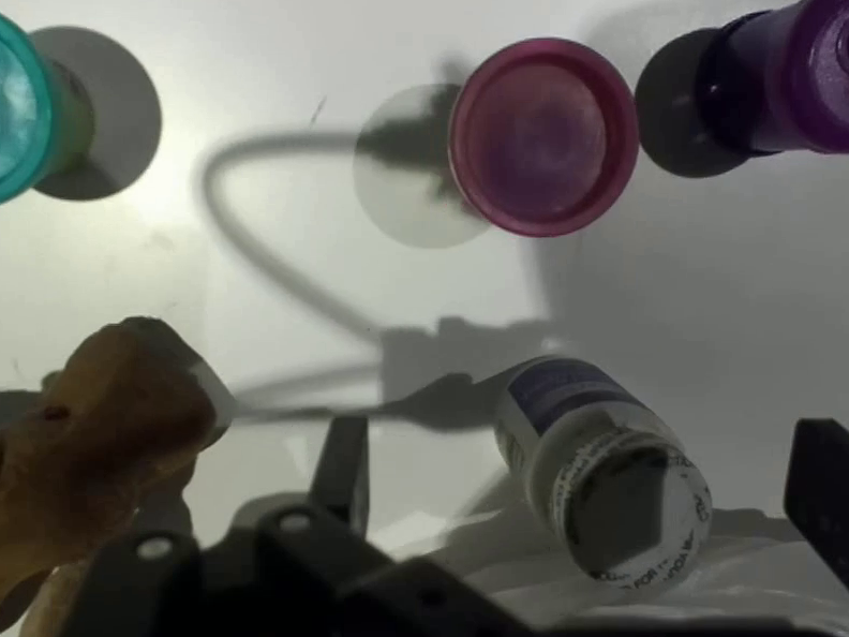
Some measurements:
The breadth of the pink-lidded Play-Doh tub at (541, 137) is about 5.0 cm.
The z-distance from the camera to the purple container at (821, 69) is 20.7 cm.
